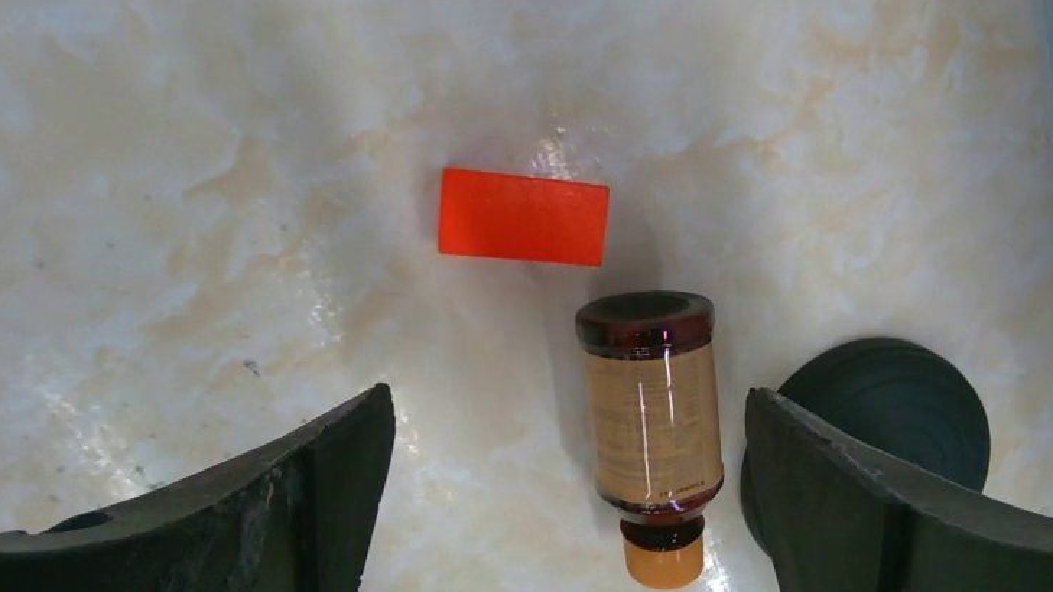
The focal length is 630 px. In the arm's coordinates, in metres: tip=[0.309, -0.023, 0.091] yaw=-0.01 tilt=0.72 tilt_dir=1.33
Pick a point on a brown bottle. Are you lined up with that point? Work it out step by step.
Brown bottle: pixel (642, 329)
Going straight down, the gripper lands at: (528, 333)
Offset right in the picture ≈ 0.028 m
Offset up in the picture ≈ 0.009 m
Picture right, in the arm's axes = (cos(yaw), sin(yaw)) = (cos(-0.01), sin(-0.01)) = (1.000, -0.010)
Picture up, in the arm's axes = (-sin(yaw), cos(yaw)) = (0.010, 1.000)
Move = offset right · picture right + offset up · picture up = 0.028 · (1.000, -0.010) + 0.009 · (0.010, 1.000) = (0.028, 0.009) m
Goal = tip + move = (0.309, -0.023) + (0.028, 0.009) = (0.337, -0.014) m
Length of the move = √(0.028² + 0.009²) = 0.029 m
Lined up (within 0.02 m)? 0.029 ≥ 0.02, so no
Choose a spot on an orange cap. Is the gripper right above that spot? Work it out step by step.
Orange cap: pixel (659, 568)
Going straight down, the gripper lands at: (528, 333)
Offset right in the picture ≈ 0.041 m
Offset up in the picture ≈ -0.077 m
Picture right, in the arm's axes = (cos(yaw), sin(yaw)) = (cos(-0.01), sin(-0.01)) = (1.000, -0.010)
Picture up, in the arm's axes = (-sin(yaw), cos(yaw)) = (0.010, 1.000)
Move = offset right · picture right + offset up · picture up = 0.041 · (1.000, -0.010) + (-0.077) · (0.010, 1.000) = (0.040, -0.077) m
Goal = tip + move = (0.309, -0.023) + (0.040, -0.077) = (0.349, -0.100) m
Length of the move = √(0.040² + (-0.077)²) = 0.087 m
Lined up (within 0.02 m)? 0.087 ≥ 0.02, so no
